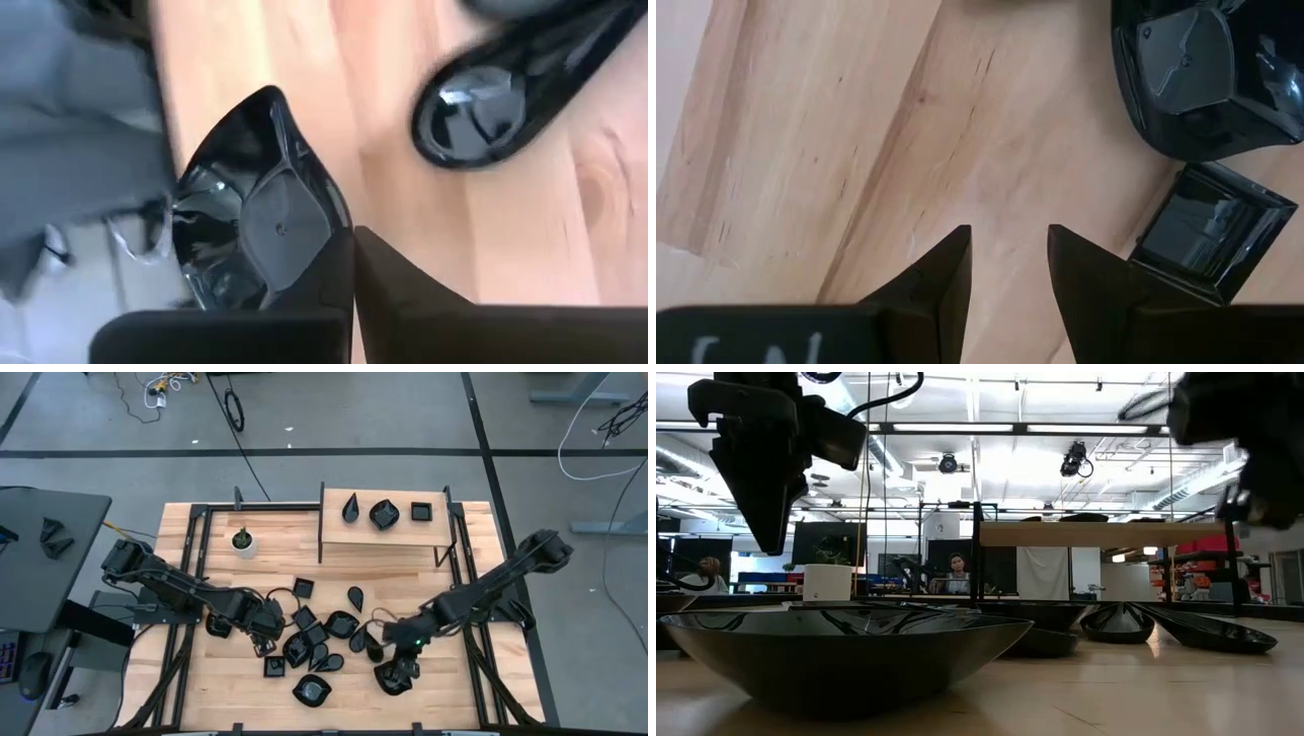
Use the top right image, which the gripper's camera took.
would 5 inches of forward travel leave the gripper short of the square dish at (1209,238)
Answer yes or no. no
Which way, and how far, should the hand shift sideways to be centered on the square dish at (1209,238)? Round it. right 11 centimeters
